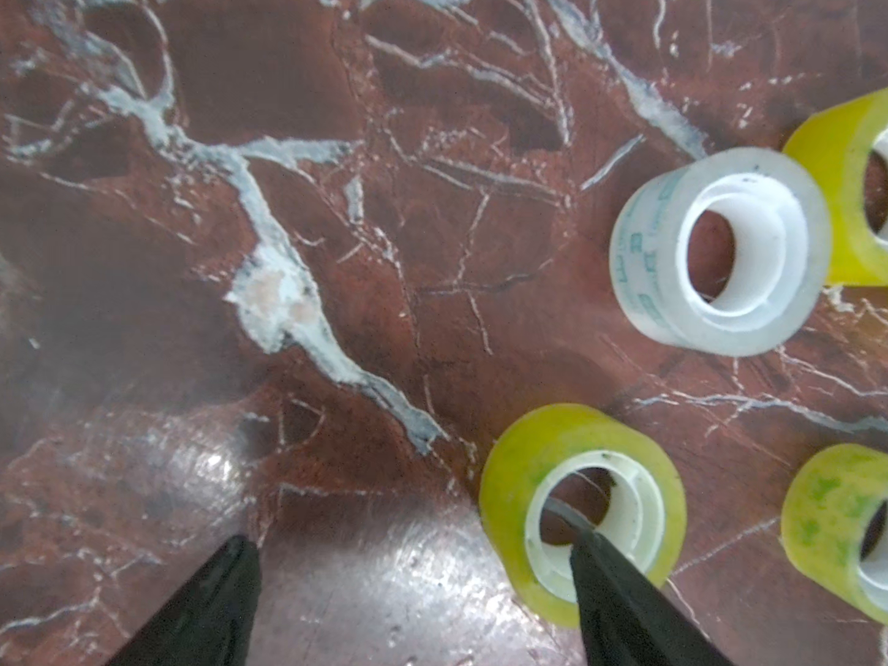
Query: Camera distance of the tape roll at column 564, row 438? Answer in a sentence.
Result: The tape roll at column 564, row 438 has a depth from the camera of 3.9 in.
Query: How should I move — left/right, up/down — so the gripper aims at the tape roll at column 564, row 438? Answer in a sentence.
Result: The alignment correction needed for the tape roll at column 564, row 438 in the gripper frame is 1.4 in to the right and 0.7 in up.
